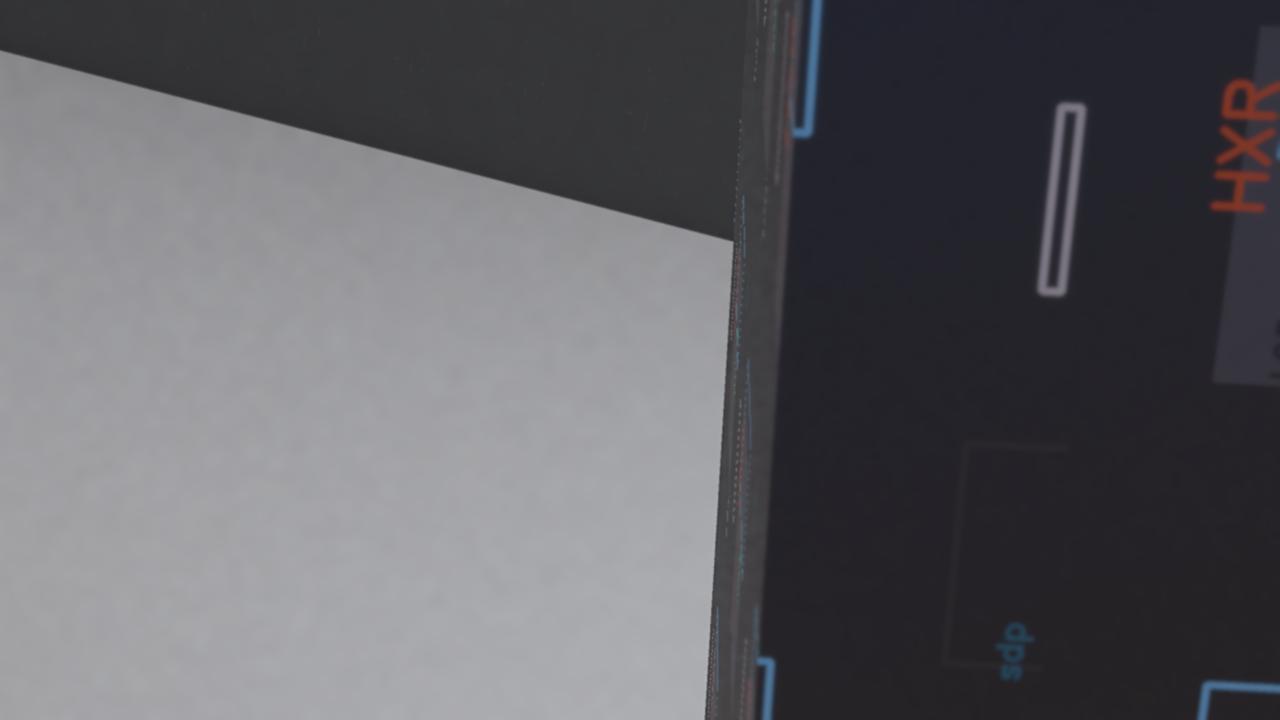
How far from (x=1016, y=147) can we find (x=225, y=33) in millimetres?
3879

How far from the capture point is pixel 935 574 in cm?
23.2

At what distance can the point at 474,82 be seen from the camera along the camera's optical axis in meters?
3.72

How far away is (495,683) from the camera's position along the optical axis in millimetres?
2290

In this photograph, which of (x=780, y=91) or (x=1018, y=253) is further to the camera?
(x=780, y=91)

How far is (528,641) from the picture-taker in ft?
7.78

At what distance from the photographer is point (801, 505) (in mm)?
230

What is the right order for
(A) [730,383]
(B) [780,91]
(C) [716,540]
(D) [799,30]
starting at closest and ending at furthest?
1. (D) [799,30]
2. (B) [780,91]
3. (A) [730,383]
4. (C) [716,540]

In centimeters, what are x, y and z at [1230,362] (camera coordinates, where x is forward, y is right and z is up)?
(22.3, 5.3, 0.0)

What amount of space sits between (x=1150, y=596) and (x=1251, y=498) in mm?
13

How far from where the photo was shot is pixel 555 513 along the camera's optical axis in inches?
104.09

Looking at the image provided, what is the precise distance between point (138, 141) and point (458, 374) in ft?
3.53

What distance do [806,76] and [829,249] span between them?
0.052ft

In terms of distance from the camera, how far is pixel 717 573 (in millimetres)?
411

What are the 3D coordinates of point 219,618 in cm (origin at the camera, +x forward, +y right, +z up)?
(238.6, -40.0, -24.6)

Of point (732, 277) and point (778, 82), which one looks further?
point (732, 277)

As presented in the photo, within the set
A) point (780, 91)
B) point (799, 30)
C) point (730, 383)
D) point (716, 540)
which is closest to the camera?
point (799, 30)

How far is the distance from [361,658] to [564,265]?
115.7cm

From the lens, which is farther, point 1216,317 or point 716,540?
point 716,540

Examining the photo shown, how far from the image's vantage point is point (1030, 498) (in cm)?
22.9

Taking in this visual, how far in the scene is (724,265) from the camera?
342.7 centimetres

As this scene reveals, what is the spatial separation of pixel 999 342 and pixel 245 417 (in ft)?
8.77

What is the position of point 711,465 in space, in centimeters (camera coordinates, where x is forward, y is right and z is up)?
(278.1, 7.9, -11.7)
